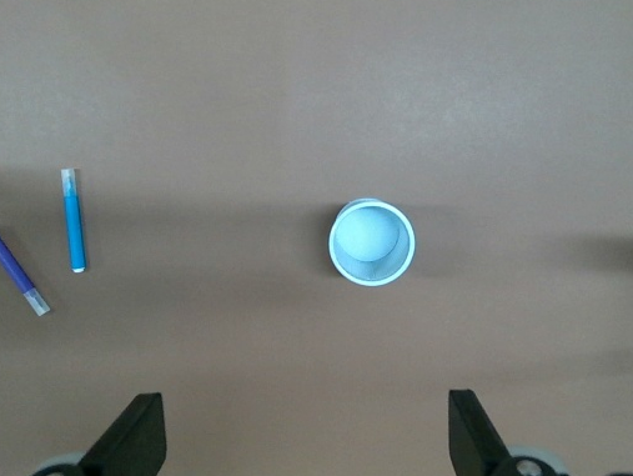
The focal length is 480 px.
- the surface at (9,405) depth value (cm): 68.6
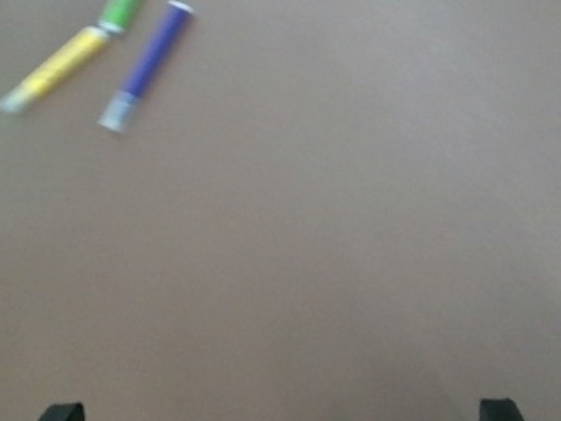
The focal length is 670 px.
- the surface at (167,380) depth value (cm): 46.6
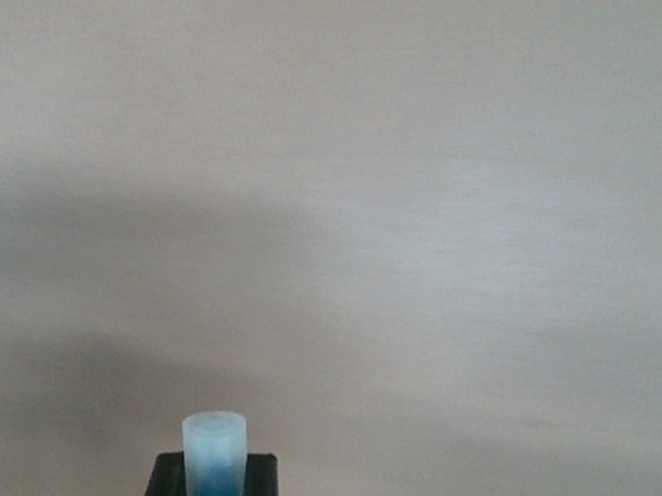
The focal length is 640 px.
- the surface at (49,135) depth value (cm): 24.4
